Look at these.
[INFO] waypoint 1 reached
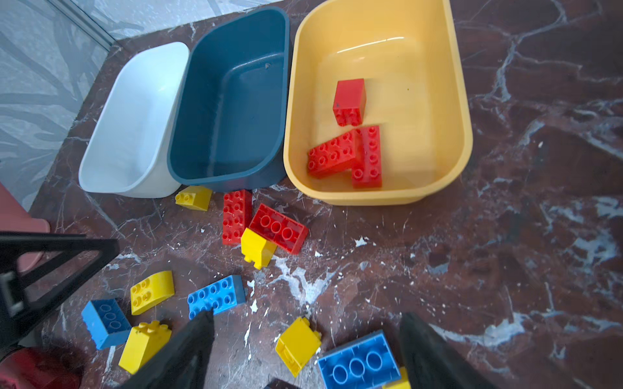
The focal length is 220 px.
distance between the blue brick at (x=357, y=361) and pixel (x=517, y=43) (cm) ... 36.3
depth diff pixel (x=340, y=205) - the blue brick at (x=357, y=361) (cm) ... 6.5
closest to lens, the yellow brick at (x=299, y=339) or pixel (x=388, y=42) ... yellow brick at (x=299, y=339)
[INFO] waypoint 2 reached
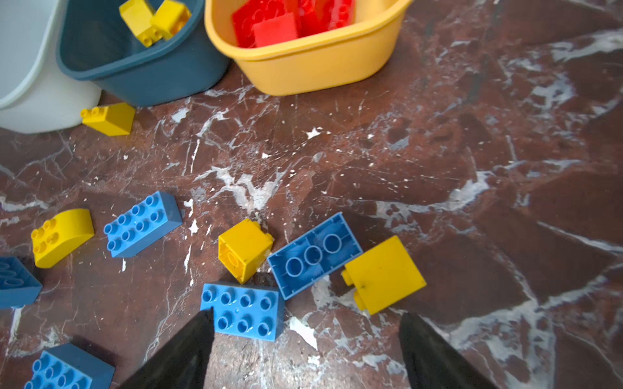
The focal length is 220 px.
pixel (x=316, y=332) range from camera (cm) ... 16.8
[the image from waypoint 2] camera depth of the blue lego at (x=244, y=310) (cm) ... 16.5
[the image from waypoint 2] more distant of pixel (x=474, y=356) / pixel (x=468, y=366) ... pixel (x=474, y=356)
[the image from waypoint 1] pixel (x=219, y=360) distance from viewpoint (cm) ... 25.1
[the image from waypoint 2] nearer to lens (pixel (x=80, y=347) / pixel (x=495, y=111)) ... pixel (x=495, y=111)
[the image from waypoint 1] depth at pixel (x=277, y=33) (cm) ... 33.0
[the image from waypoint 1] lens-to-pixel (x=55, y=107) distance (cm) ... 55.7
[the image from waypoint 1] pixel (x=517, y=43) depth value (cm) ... 25.0
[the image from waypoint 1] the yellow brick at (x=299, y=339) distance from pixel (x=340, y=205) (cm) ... 13.6
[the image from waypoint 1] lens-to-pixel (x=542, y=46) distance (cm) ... 24.1
